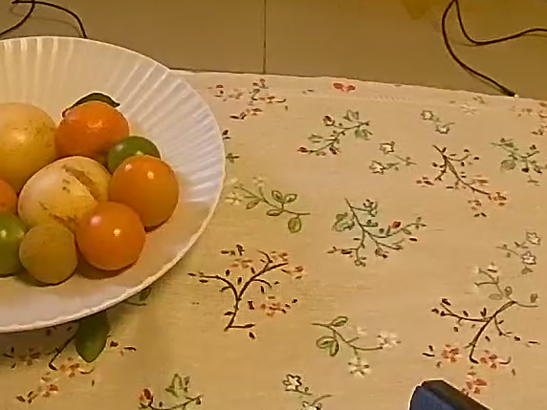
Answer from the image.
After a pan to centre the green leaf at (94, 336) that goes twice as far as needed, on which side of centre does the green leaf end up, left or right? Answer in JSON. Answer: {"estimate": "right"}
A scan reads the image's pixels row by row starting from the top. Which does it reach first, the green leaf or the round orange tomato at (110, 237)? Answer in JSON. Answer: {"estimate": "the round orange tomato"}
